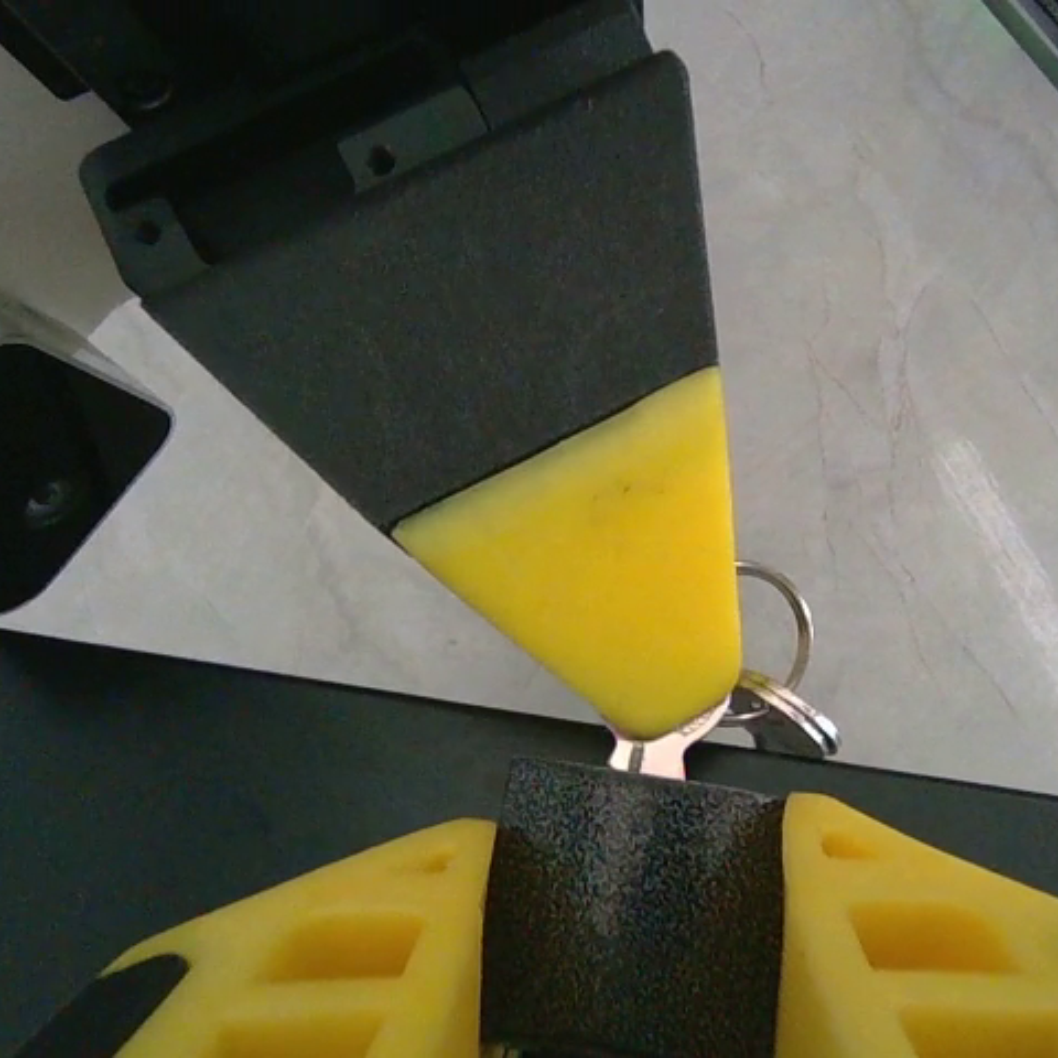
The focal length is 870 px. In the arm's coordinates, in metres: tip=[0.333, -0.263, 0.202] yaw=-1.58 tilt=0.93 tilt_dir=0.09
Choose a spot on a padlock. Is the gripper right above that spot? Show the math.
Padlock: pixel (635, 926)
Going straight down, the gripper lands at: (631, 859)
Error right in the picture ≈ 0.002 m
Error up in the picture ≈ -0.007 m
Picture right, in the arm's axes = (cos(yaw), sin(yaw)) = (cos(-1.58), sin(-1.58)) = (-0.009, -1.000)
Picture up, in the arm's axes = (-sin(yaw), cos(yaw)) = (1.000, -0.009)
Move = error right × picture right + error up × picture up = 0.002 × (-0.009, -1.000) + (-0.007) × (1.000, -0.009) = (-0.007, -0.002) m
New position = tip + move = (0.333, -0.263) + (-0.007, -0.002) = (0.326, -0.265) m
Distance to move = √((-0.007)² + (-0.002)²) = 0.007 m
Lined up (within 0.02 m)? 0.007 < 0.02, so yes
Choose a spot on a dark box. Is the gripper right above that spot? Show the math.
Dark box: pixel (175, 774)
Going straight down, the gripper lands at: (631, 859)
Error right in the picture ≈ -0.057 m
Error up in the picture ≈ 0.010 m
Picture right, in the arm's axes = (cos(yaw), sin(yaw)) = (cos(-1.58), sin(-1.58)) = (-0.009, -1.000)
Picture up, in the arm's axes = (-sin(yaw), cos(yaw)) = (1.000, -0.009)
Move = error right × picture right + error up × picture up = -0.057 × (-0.009, -1.000) + 0.010 × (1.000, -0.009) = (0.011, 0.057) m
New position = tip + move = (0.333, -0.263) + (0.011, 0.057) = (0.344, -0.206) m
Distance to move = √(0.011² + 0.057²) = 0.058 m
Lined up (within 0.02 m)? 0.058 ≥ 0.02, so no
